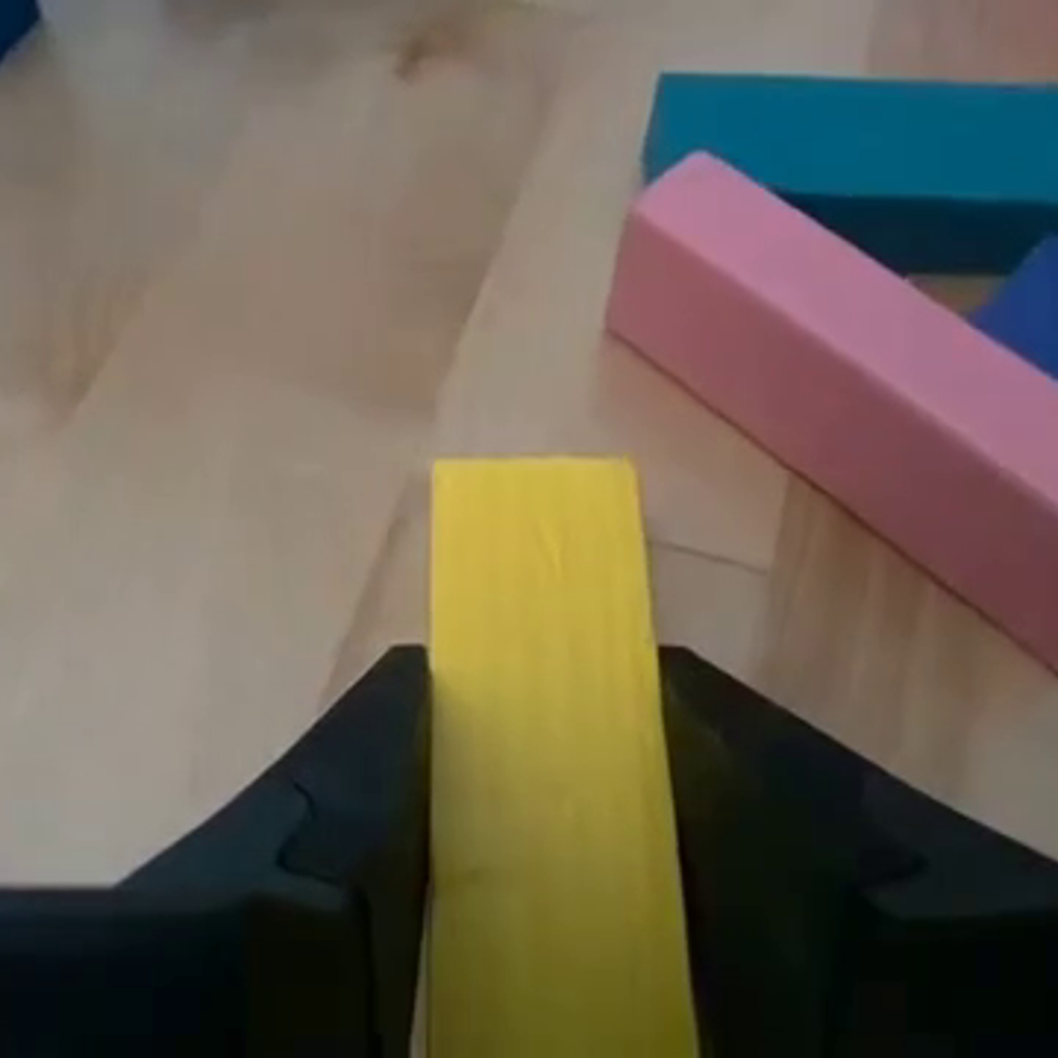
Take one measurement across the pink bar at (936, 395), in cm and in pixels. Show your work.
True span: about 2.4 cm
Edge pixels: (858, 513), (979, 332)
Span in the image = sqrt((979 - 858)^2 + (513 - 332)^2) = 218 px
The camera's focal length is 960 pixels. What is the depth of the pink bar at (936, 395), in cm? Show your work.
Depth = focal length * true span / span in the image = 960 * 2.4 / 218 = 10.6 cm
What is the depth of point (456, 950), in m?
0.083
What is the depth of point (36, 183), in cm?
14.2
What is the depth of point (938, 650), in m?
0.109
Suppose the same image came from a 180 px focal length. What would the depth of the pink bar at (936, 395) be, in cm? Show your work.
Depth = focal length * true span / span in the image = 180 * 2.4 / 218 = 2.0 cm
